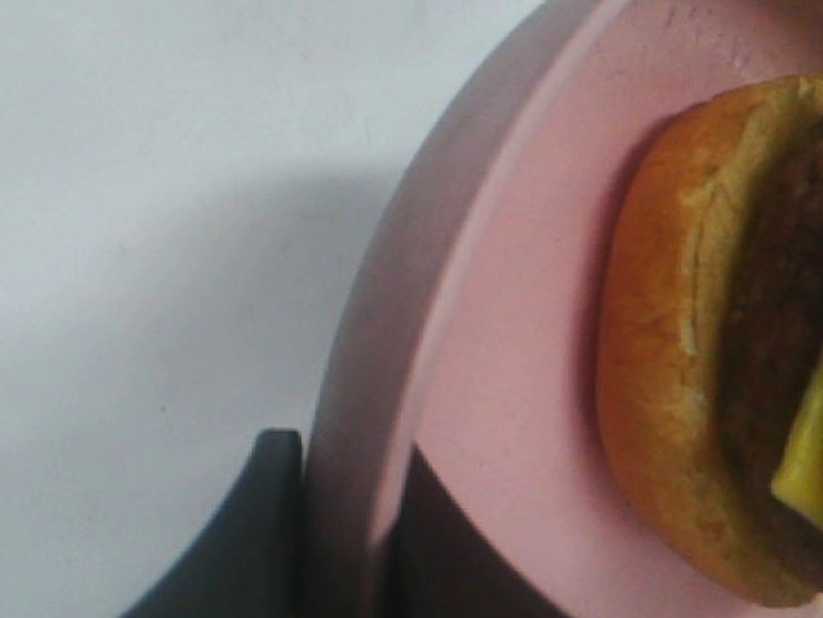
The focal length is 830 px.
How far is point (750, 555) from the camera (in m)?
0.14
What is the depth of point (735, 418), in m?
0.13
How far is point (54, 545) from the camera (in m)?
0.27
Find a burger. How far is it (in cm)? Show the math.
Position in the image: (692, 353)
Edge pixels: (715, 579), (737, 90)
Span in pixels = √((737 - 715)² + (579 - 90)²) = 489 px
Actual span ≈ 8.5 cm
Distance from the camera = focal length × actual span / span in pixels = 830 × 8.5 / 489 = 14.4 cm
